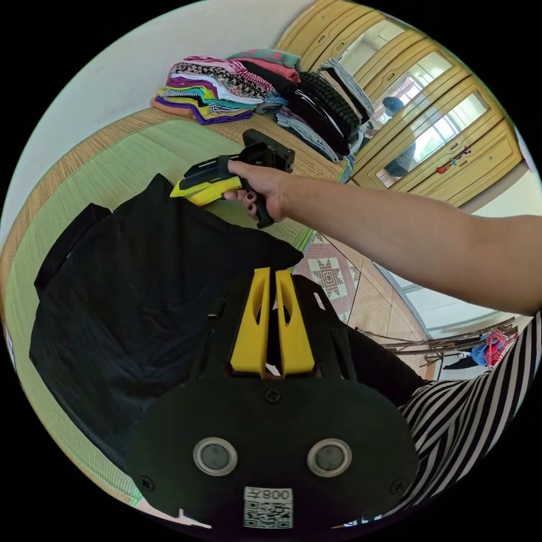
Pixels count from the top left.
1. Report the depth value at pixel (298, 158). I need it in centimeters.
Maybe 50.7cm.
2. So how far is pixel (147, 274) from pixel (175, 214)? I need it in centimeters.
My estimate is 12.0cm.
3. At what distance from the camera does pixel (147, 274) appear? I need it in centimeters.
Roughly 20.1cm.
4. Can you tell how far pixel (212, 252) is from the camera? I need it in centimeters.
Pixel (212, 252) sits about 24.8cm away.
